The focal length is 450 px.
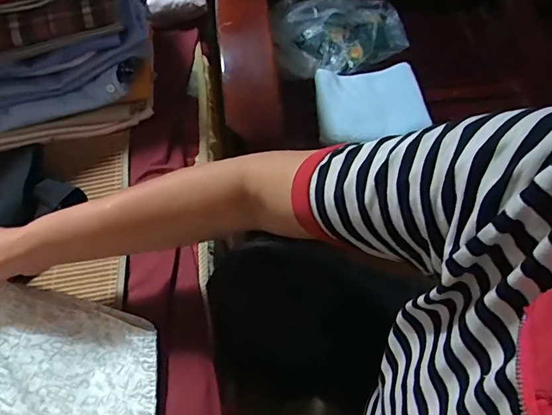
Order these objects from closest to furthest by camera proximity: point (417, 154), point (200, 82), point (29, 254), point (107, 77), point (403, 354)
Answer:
point (417, 154), point (403, 354), point (29, 254), point (107, 77), point (200, 82)

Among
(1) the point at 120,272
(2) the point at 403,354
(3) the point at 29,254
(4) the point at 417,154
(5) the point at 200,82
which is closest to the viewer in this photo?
(4) the point at 417,154

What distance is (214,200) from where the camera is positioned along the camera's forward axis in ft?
1.364

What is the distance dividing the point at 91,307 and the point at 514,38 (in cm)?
94.8

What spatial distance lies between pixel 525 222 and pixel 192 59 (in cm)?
63.6

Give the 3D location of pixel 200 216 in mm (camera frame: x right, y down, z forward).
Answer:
(-71, 8, 424)

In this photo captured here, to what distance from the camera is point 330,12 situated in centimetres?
89.5

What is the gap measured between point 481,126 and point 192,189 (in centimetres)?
25.2

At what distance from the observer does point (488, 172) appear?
245mm

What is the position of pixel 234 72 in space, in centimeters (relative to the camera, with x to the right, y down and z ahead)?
(-5.3, -17.3, 57.4)

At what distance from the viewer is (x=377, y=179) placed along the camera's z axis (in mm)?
310

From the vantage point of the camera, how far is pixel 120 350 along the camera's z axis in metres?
0.465

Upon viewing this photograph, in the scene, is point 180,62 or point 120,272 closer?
point 120,272

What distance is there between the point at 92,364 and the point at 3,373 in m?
0.083

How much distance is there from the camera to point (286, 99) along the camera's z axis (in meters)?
0.772

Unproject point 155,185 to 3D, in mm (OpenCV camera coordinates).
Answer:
(-113, -20, 420)

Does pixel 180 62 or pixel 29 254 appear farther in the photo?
pixel 180 62

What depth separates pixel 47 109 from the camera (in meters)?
0.622

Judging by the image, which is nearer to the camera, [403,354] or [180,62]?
[403,354]

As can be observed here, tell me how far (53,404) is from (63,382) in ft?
0.066

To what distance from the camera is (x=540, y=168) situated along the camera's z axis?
0.744ft

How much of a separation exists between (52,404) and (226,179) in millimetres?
269

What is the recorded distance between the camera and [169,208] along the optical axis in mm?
421
